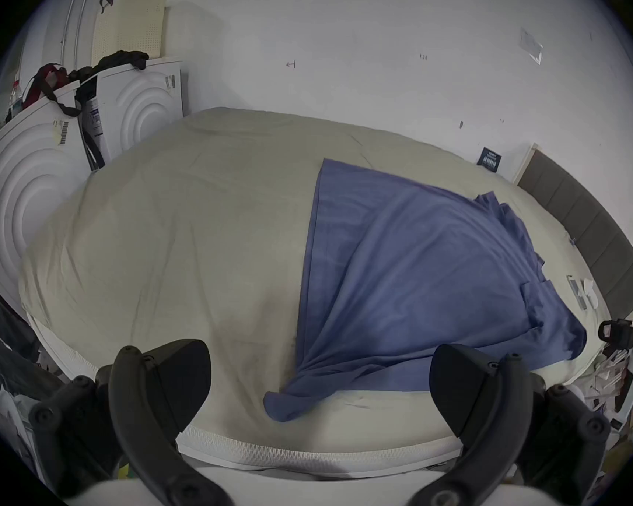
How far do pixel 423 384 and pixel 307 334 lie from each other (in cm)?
13.3

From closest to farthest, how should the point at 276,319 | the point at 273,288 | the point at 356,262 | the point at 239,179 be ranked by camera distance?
the point at 276,319 < the point at 273,288 < the point at 356,262 < the point at 239,179

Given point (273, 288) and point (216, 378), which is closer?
point (216, 378)

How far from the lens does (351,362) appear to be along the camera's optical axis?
0.179m

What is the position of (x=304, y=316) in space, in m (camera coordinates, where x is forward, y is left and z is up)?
(0.214, 0.013, -0.068)

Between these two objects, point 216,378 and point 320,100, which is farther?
point 320,100

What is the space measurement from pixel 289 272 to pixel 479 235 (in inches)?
16.39

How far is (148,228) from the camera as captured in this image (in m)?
0.262

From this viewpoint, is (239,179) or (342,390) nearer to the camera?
(342,390)

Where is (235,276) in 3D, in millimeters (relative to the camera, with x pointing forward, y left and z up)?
(235, 96, -28)

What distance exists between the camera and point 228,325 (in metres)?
0.196

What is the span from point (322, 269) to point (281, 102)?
1.056 m

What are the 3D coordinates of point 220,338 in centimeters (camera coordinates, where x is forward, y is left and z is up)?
(18.5, 9.6, -8.6)

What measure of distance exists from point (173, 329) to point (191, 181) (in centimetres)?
30.1

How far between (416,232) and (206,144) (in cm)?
57.6

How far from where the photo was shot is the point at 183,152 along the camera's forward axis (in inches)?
17.55

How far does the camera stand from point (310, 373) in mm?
168

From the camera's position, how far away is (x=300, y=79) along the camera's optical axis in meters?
0.810

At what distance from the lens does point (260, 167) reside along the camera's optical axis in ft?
1.366

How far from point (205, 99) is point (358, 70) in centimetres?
86.3

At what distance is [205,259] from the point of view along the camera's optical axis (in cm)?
24.4

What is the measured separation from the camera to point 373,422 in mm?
148

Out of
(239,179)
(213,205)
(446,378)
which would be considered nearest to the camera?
(446,378)
